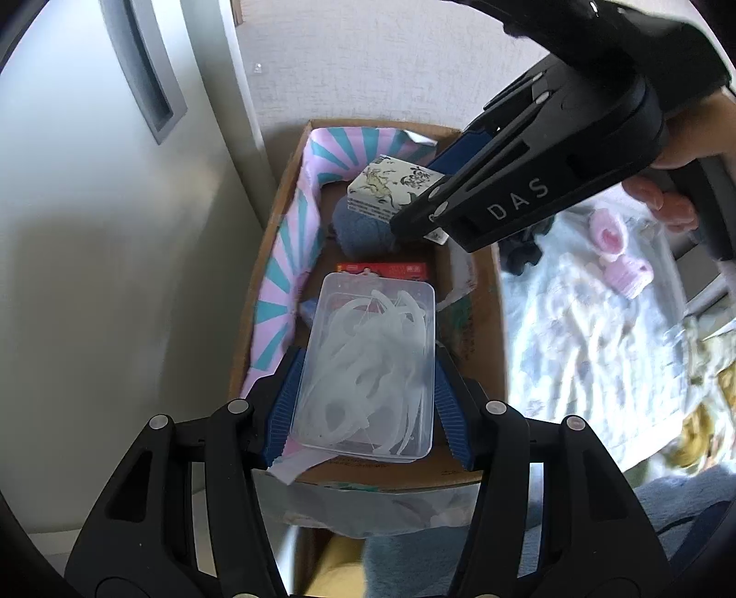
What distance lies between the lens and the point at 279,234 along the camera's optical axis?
0.735 ft

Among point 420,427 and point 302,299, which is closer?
point 420,427

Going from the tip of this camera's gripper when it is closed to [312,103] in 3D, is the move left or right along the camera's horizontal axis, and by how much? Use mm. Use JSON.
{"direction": "left", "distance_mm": 61}

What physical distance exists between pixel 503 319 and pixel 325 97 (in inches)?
11.36

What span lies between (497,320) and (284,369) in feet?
0.488

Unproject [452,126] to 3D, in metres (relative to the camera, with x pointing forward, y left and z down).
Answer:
(0.282, -0.103, -0.203)

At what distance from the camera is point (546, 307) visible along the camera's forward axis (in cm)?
28.3

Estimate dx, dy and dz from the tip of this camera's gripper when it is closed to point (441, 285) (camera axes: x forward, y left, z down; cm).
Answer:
(14.2, -7.5, -4.6)

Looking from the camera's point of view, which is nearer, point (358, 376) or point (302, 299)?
point (358, 376)

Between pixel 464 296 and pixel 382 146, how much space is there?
19.3 cm

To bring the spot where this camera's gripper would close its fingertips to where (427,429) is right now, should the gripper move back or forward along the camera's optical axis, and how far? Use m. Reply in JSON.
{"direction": "back", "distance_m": 0.027}

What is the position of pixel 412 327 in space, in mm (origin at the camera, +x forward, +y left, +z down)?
(123, -20, 13)

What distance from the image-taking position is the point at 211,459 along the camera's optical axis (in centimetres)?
5.7

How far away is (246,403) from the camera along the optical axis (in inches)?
3.13

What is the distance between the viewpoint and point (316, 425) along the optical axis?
0.341 feet

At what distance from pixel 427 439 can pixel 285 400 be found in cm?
5.8

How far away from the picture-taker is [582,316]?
280mm

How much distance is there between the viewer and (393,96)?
257mm

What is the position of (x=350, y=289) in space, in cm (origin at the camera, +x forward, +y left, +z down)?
(13.2, 0.7, -0.4)

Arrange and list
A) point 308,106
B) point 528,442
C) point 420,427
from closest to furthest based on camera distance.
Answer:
point 528,442 < point 420,427 < point 308,106

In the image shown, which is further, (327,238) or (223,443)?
(327,238)

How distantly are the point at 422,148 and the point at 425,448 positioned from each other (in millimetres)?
299

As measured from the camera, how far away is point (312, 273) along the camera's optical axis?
291 millimetres

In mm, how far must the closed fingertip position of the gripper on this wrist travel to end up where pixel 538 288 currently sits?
267

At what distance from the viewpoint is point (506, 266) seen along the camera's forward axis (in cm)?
29.8

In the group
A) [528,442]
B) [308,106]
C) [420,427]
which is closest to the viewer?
[528,442]

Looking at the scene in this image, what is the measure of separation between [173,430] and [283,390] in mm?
41
